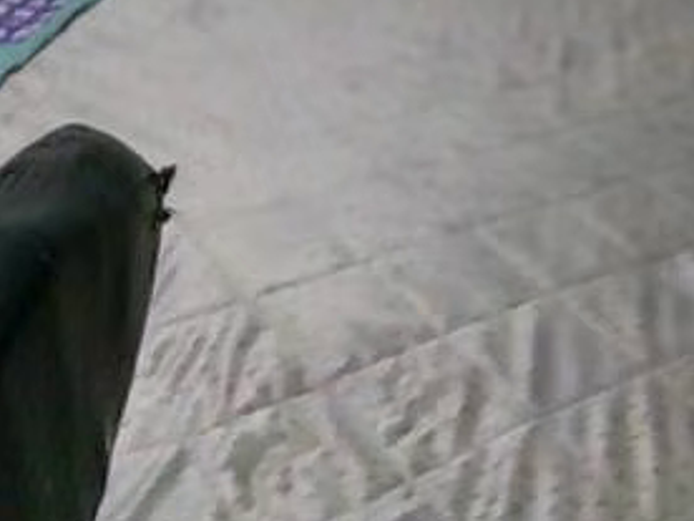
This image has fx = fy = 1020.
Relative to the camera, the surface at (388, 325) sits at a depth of 70 centimetres.
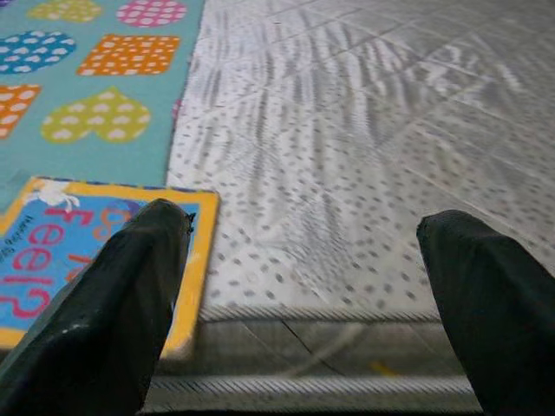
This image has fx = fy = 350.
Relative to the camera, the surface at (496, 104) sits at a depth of 51 centimetres.
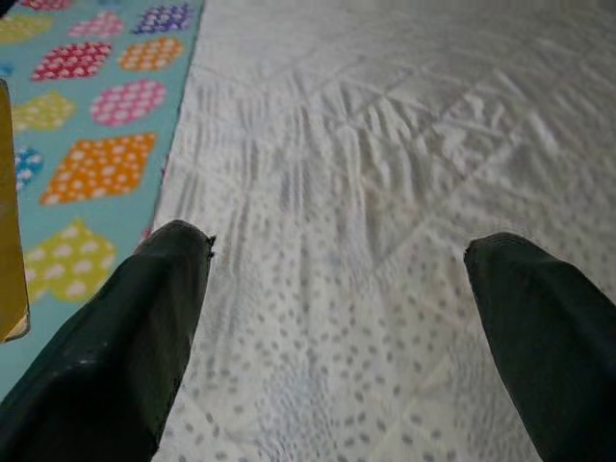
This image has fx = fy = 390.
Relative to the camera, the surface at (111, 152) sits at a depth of 57 centimetres.
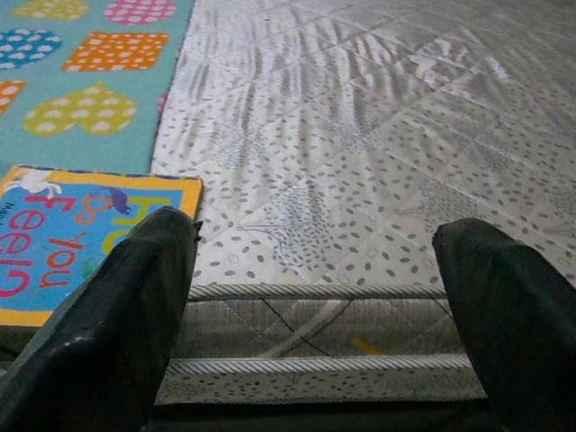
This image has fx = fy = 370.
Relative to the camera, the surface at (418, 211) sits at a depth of 37 centimetres.
